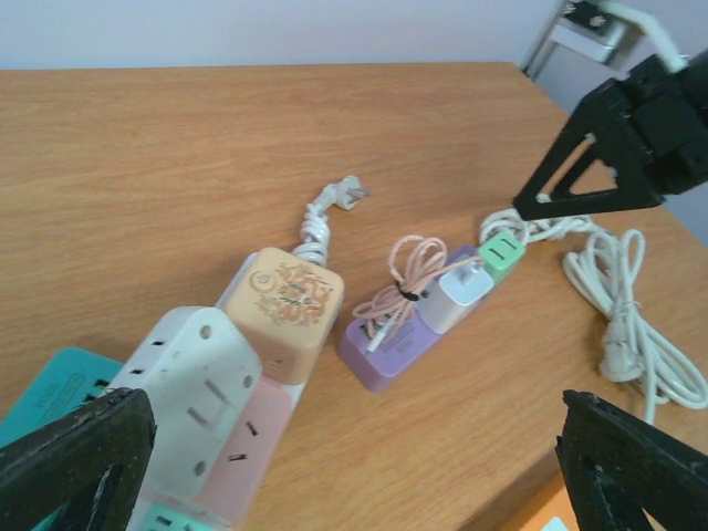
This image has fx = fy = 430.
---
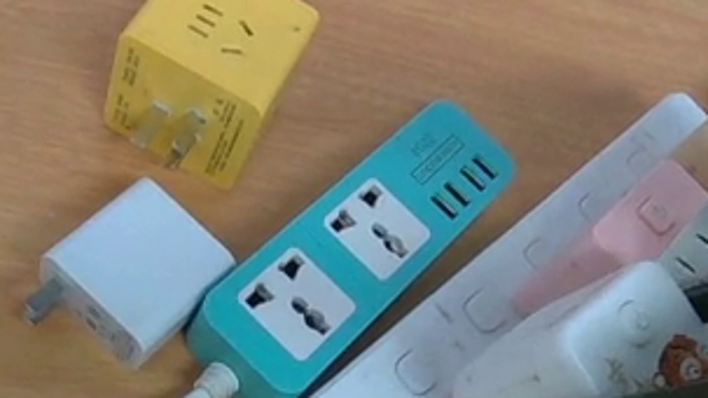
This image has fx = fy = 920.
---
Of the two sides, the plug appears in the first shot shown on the right.
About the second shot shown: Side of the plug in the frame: left.
